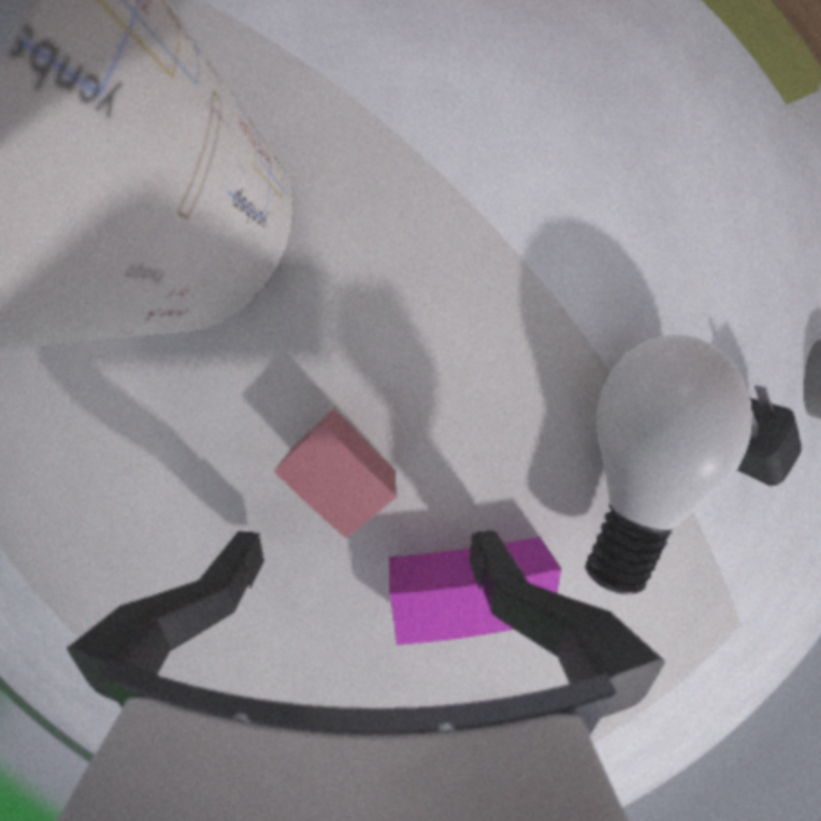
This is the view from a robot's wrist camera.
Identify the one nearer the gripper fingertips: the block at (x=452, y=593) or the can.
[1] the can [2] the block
2
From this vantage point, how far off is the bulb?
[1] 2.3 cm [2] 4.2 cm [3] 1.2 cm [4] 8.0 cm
4
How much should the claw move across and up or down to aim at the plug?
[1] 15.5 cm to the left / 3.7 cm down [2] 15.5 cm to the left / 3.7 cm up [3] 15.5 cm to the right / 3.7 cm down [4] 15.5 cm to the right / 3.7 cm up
4
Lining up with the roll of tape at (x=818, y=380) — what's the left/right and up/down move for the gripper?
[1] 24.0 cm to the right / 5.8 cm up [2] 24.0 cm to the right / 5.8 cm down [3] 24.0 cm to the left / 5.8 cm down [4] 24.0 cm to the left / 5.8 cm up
1
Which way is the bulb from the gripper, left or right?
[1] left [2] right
2
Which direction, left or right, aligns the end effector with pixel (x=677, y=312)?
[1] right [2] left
1
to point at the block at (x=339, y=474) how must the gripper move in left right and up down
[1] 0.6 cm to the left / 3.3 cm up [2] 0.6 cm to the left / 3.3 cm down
1
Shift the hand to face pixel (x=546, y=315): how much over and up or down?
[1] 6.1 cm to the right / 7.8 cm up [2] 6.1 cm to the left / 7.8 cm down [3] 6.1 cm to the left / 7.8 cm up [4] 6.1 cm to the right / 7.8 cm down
1
